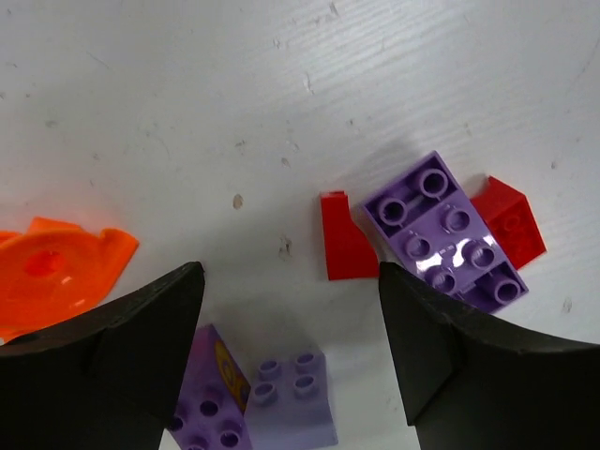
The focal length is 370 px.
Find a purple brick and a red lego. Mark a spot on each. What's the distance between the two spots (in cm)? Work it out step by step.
Purple brick: pixel (422, 213), depth ≈ 12.6 cm
Red lego: pixel (502, 206), depth ≈ 12.9 cm
Difference in the image plane ≈ 3.0 cm
Depth difference = 12.9 − 12.6 = 0.3 cm
Distance = √(difference in the image plane² + depth difference²) = √(3.0² + 0.3²) = 3.0 cm
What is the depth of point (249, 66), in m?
0.135
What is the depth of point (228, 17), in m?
0.132
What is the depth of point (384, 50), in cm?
13.3
